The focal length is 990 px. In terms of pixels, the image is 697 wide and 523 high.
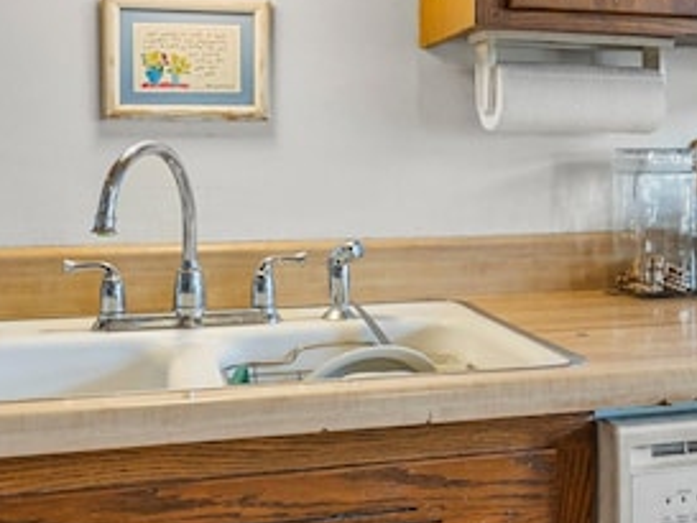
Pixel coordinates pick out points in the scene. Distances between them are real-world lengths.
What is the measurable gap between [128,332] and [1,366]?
16 cm

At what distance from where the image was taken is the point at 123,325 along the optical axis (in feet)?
4.93

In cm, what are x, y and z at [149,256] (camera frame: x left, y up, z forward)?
(30, 1, 159)

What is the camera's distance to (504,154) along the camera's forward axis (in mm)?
1713

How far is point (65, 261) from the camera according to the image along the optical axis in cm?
155

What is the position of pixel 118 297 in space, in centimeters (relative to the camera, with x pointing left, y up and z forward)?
(33, -5, 152)

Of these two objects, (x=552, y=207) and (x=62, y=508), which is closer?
(x=62, y=508)

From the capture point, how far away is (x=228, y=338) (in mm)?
1471

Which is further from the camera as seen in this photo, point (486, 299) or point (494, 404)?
point (486, 299)

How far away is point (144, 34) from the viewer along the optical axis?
158 centimetres

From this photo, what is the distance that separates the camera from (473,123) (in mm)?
1699

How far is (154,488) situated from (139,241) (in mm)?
633

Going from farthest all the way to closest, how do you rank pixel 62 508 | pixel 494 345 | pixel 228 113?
pixel 228 113
pixel 494 345
pixel 62 508

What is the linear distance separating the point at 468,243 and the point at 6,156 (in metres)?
0.73

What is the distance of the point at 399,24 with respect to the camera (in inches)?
65.3

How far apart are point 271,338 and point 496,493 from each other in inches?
18.6

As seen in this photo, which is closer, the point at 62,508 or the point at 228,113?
the point at 62,508

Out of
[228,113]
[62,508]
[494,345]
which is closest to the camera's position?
[62,508]

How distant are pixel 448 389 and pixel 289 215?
0.65 m

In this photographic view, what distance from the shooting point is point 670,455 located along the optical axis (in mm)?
1125

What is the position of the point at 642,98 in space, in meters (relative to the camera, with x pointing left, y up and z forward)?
(-0.50, 0.28, 1.62)

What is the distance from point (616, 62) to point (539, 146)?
20cm

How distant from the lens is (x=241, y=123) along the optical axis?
163 cm
